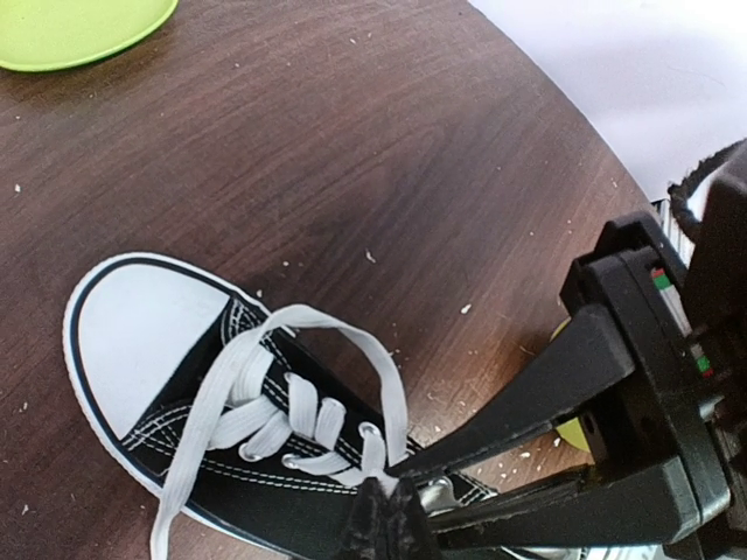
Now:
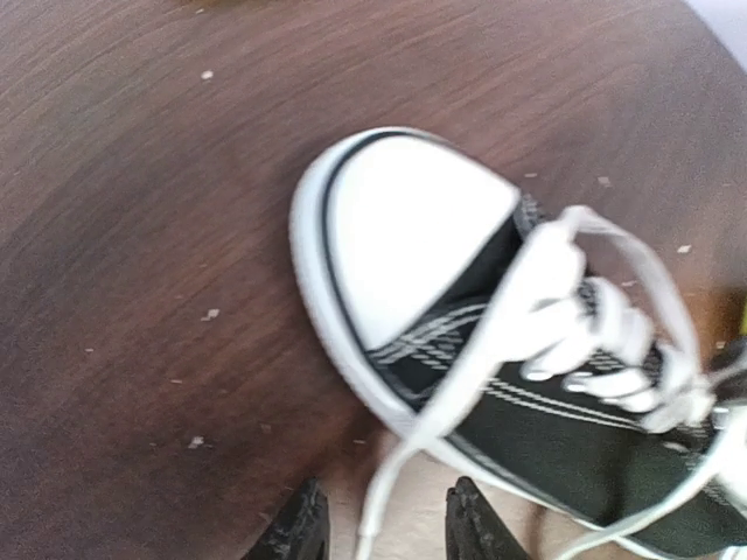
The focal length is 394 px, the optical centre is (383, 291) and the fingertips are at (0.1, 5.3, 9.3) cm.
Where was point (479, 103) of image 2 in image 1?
[243, 197]
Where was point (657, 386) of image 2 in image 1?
[359, 466]
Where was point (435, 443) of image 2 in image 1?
[185, 511]
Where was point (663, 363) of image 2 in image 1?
[362, 444]
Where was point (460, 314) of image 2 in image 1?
[172, 413]
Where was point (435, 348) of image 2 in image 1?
[158, 439]
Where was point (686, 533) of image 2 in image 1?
out of view
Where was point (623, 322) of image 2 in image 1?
[317, 412]
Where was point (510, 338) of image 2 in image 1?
[213, 432]
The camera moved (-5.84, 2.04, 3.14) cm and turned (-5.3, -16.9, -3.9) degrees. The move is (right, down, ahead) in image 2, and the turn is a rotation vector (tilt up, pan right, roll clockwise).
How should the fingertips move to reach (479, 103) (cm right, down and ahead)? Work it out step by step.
Same point in image 1: (243, 197)
Lens distortion: too large to triangulate
Estimated depth: about 17.5 cm
Right of the camera: about 4.7 cm
Down from the camera: about -9.3 cm
From the fingertips = (right, down, depth) - fingertips = (4.7, -9.3, 17.5) - (0.1, 5.3, 9.3) = (4.6, -14.6, 8.2) cm
Between the fingers? no
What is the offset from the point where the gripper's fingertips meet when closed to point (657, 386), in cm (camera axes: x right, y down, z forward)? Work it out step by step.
Same point in image 1: (359, 466)
Lens distortion: too large to triangulate
Estimated depth: about 10.0 cm
Right of the camera: about 8.6 cm
Down from the camera: about 3.0 cm
From the fingertips = (right, down, depth) - fingertips = (8.6, 3.0, 10.0) - (0.1, 5.3, 9.3) = (8.5, -2.3, 0.7) cm
Between the fingers? no
